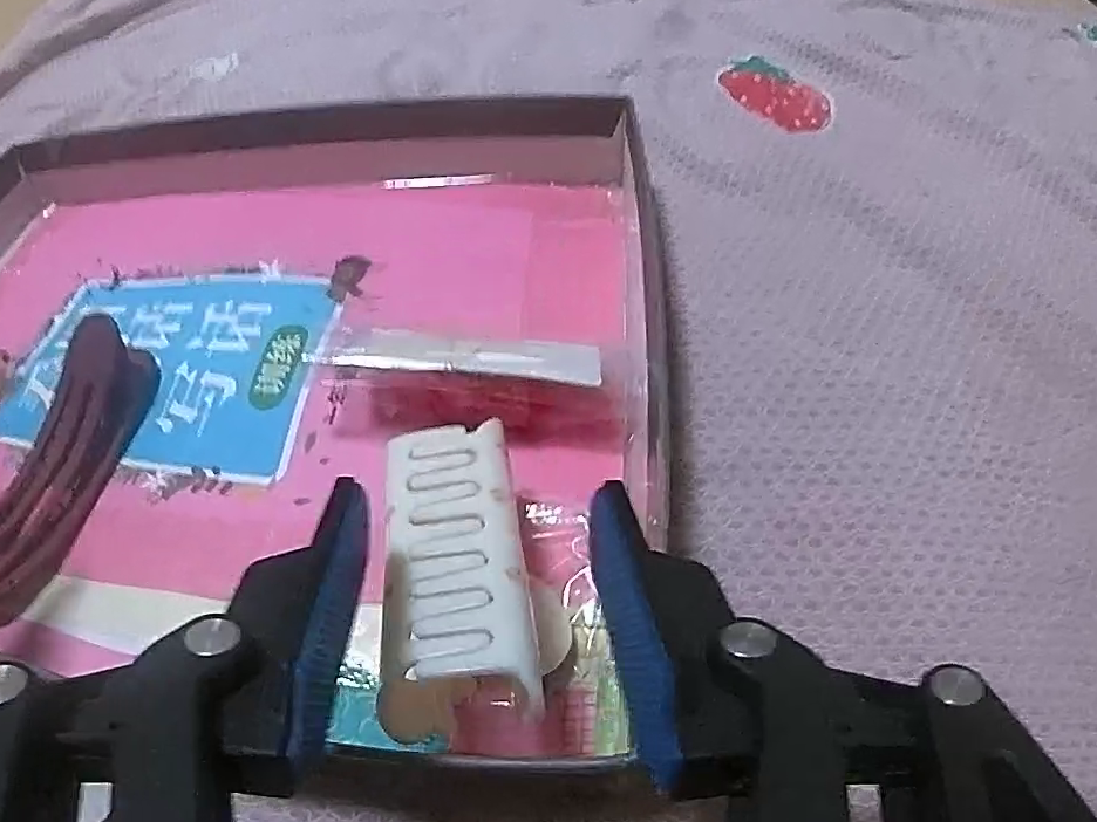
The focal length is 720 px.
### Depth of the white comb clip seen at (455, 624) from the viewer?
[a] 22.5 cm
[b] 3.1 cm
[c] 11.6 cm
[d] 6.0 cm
c

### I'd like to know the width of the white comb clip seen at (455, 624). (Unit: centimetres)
2.6 cm

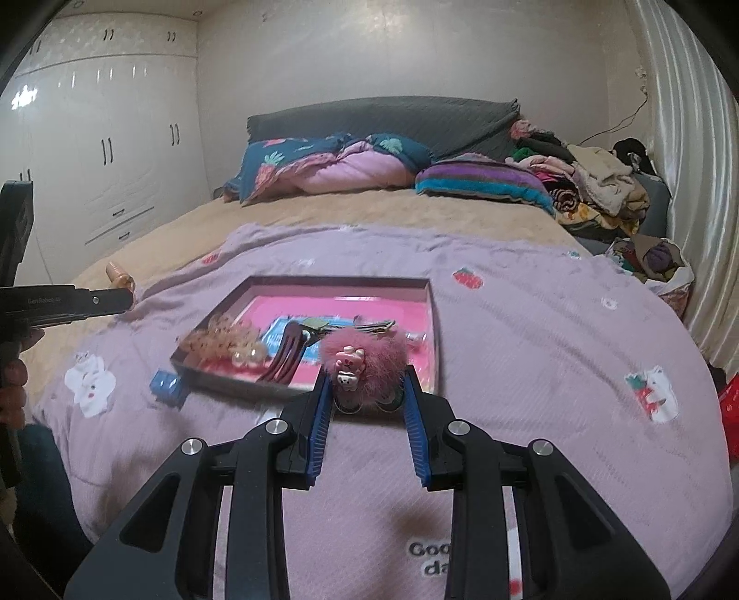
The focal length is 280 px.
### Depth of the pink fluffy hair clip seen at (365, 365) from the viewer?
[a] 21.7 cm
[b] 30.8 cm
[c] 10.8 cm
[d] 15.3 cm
c

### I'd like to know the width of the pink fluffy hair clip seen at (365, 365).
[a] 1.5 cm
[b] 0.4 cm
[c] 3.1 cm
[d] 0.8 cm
c

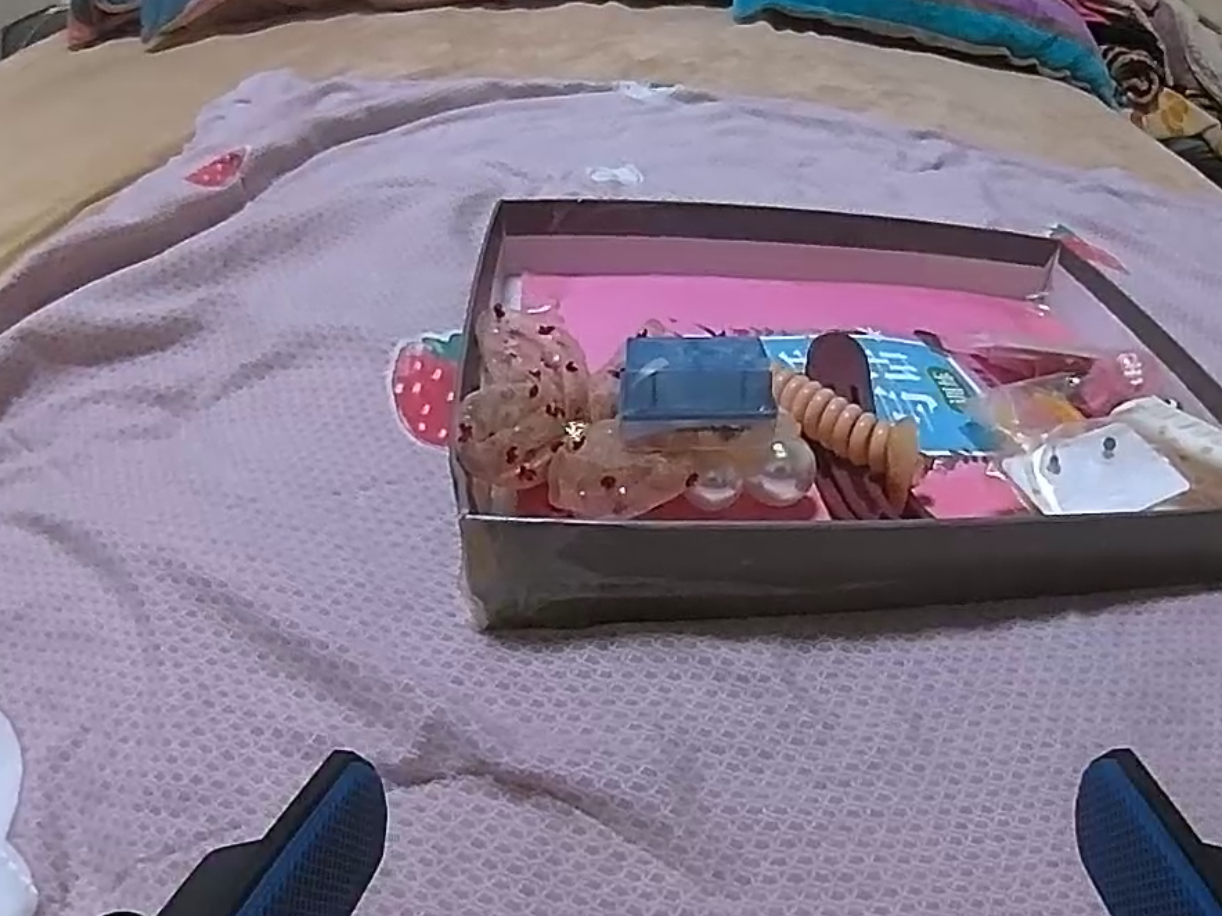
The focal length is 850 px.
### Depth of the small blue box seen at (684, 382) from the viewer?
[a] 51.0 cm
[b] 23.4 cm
b

